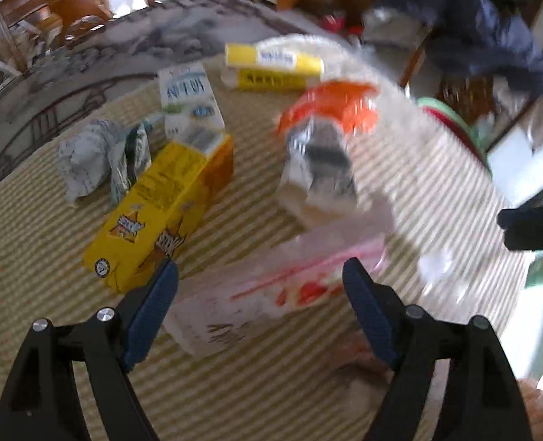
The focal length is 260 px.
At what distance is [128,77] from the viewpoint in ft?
0.879

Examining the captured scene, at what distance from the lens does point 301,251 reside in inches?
5.81

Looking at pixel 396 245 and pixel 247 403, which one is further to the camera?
pixel 396 245

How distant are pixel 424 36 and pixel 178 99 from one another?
2.197ft

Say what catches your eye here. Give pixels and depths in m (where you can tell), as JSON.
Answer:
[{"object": "striped mat", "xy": [36, 266]}, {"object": "pink-white carton", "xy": [264, 291], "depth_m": 0.147}]

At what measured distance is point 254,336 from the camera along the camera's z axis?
0.574 feet

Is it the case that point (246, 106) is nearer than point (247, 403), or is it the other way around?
point (247, 403)

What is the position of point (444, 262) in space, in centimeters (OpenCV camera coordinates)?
(17.7, 4.8, 21.5)

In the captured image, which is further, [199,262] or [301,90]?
[301,90]

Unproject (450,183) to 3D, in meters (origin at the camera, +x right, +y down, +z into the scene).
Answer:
(0.221, -0.039, 0.255)

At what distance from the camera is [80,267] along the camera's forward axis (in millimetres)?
172

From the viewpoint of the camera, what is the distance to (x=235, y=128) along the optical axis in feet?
0.805

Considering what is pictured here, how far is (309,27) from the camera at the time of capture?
175.2 cm

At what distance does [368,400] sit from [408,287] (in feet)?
0.347

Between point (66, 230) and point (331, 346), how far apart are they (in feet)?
0.825

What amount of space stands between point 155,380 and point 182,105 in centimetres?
23.2

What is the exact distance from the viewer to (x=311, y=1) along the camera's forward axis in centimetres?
179.4

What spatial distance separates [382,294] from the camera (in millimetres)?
86
